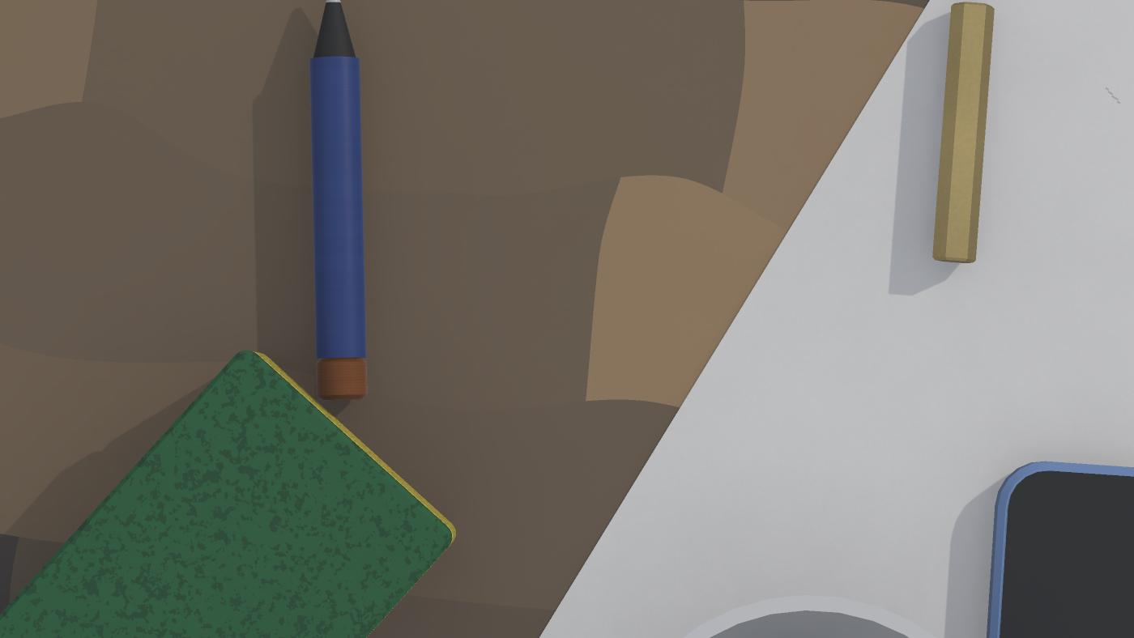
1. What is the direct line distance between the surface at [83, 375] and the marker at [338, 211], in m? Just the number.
0.07
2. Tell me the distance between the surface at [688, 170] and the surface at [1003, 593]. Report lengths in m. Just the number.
0.12
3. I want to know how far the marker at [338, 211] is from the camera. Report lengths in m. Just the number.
0.68
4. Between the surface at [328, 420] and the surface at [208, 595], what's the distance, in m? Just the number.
0.05
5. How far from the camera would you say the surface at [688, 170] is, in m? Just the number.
0.69
